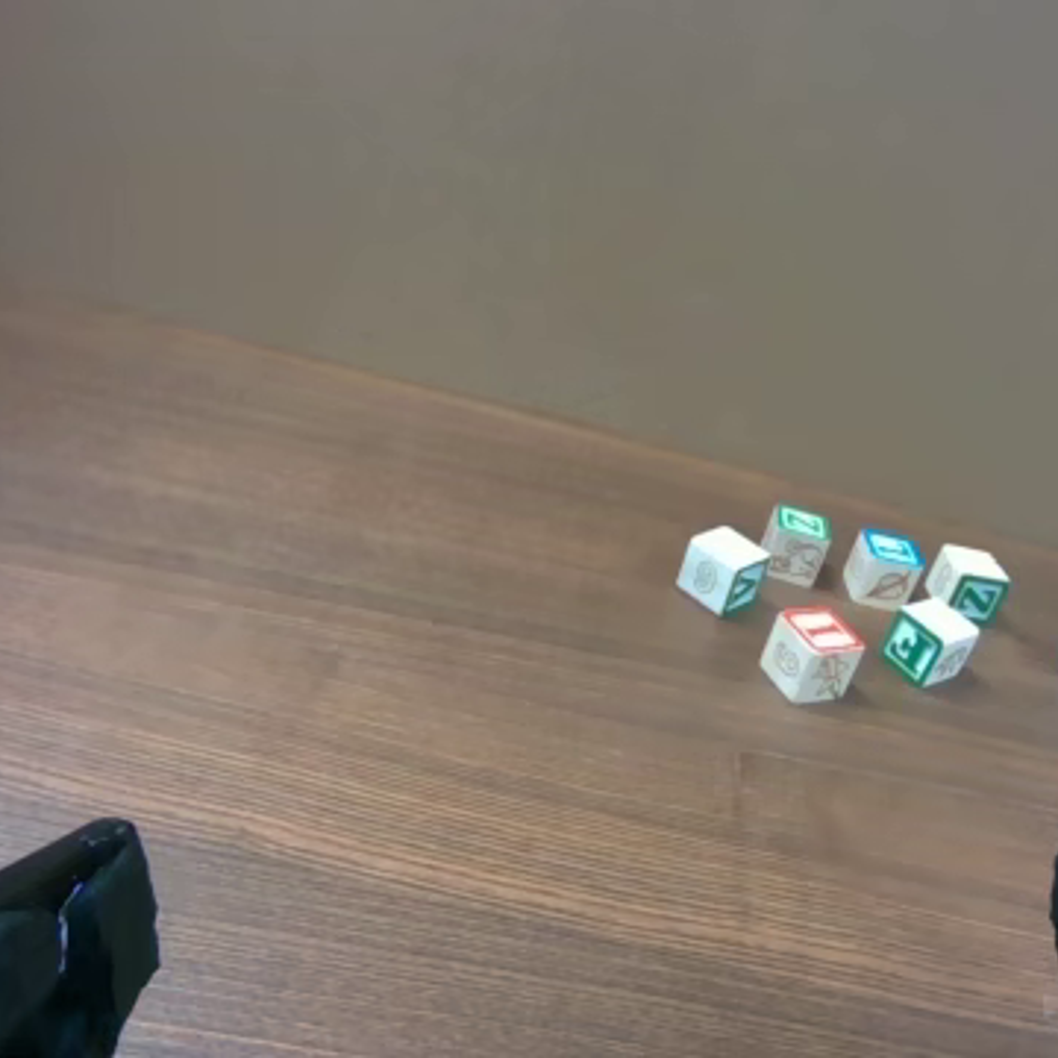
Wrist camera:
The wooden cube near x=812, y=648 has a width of 39mm.
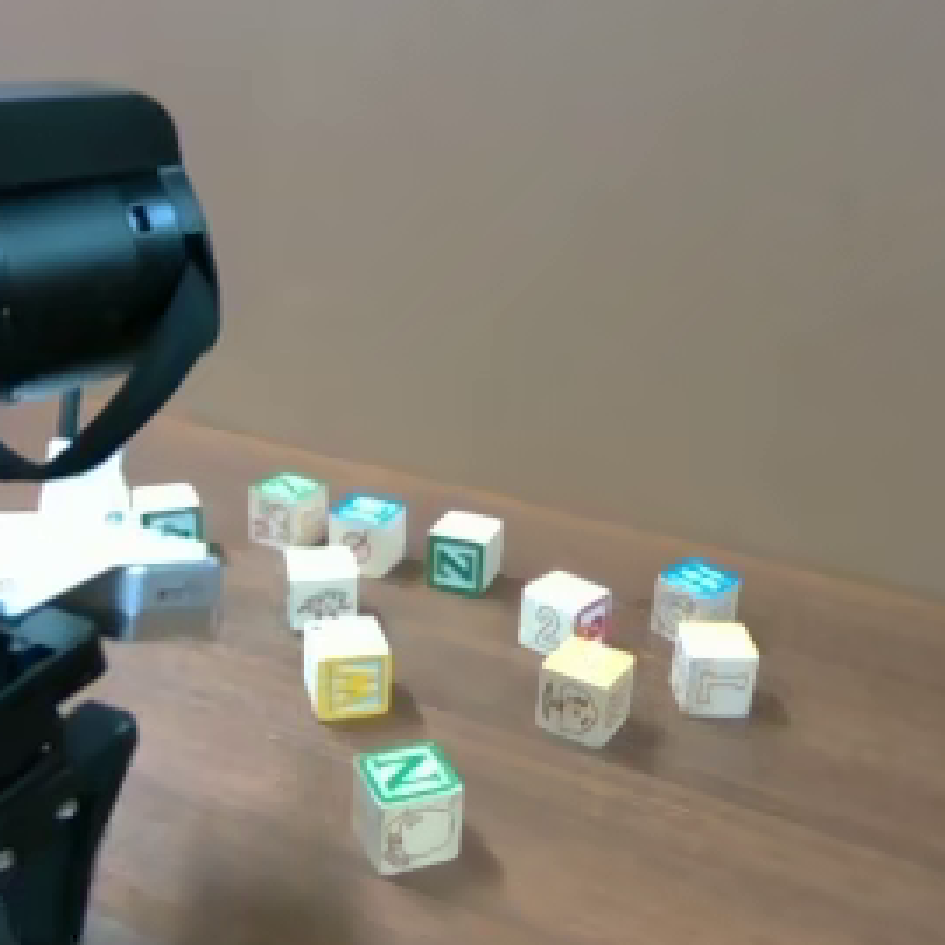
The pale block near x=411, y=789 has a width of 35mm.
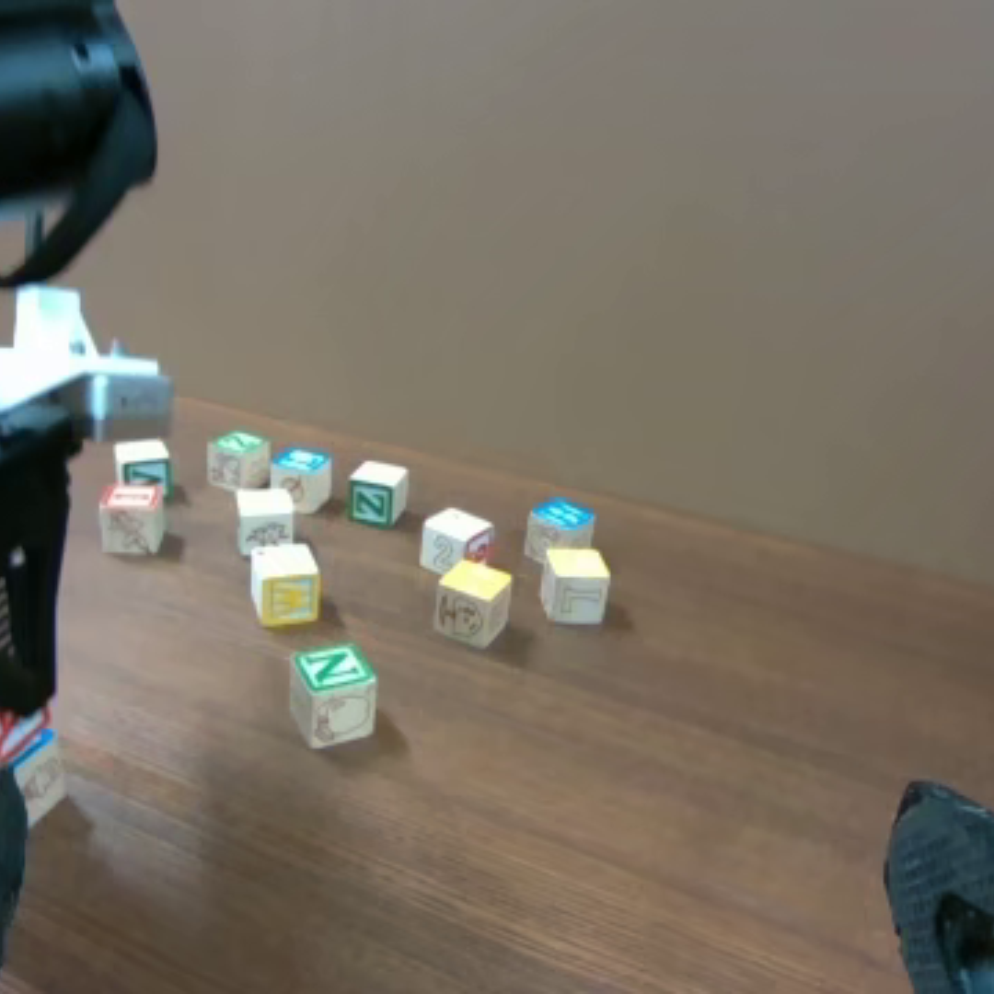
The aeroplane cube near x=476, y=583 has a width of 37mm.
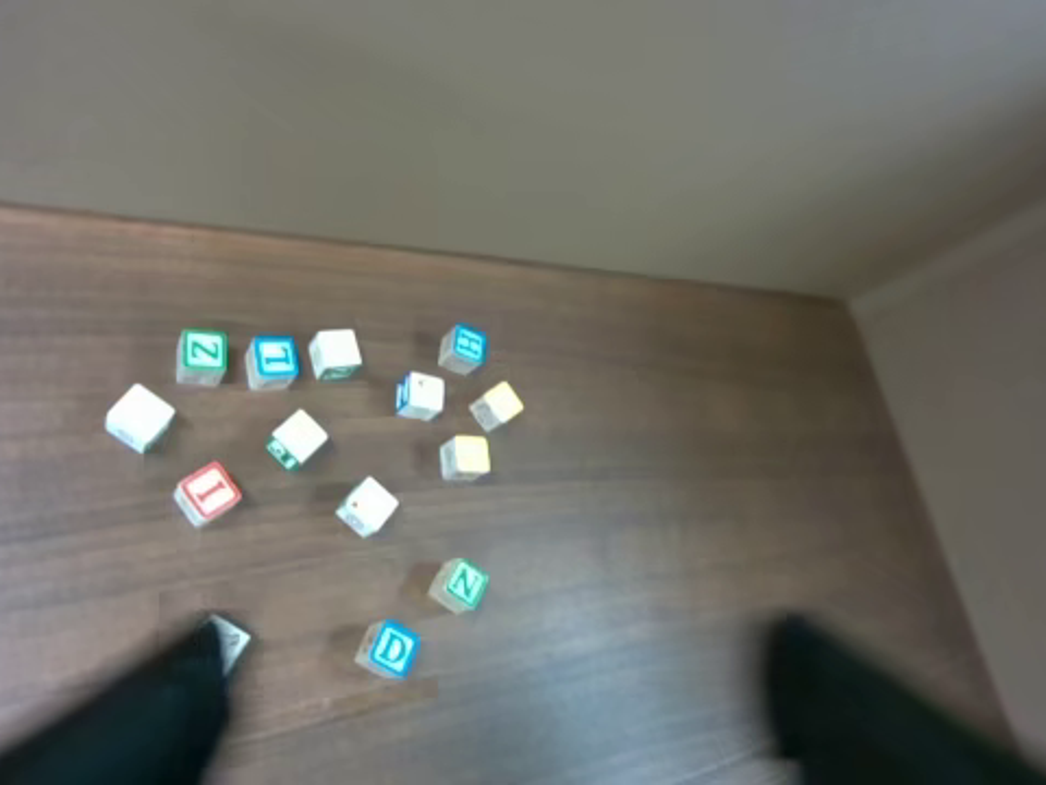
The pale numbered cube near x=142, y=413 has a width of 34mm.
